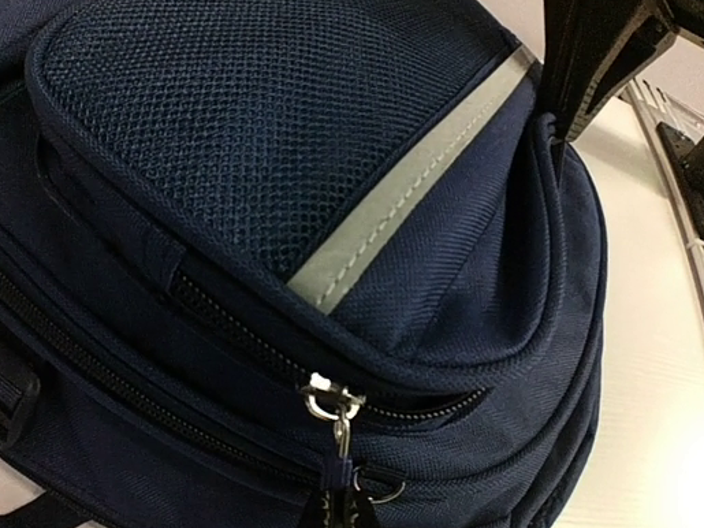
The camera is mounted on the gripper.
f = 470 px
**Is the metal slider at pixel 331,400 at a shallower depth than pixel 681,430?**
Yes

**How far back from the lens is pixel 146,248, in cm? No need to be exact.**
Its depth is about 9 cm.

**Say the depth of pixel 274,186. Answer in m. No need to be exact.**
The camera is 0.09 m from pixel 274,186.

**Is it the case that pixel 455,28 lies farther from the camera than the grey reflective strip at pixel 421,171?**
Yes

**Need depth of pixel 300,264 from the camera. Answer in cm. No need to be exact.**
It's 9 cm away.

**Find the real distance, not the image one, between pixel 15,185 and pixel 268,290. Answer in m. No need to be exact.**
~0.09 m

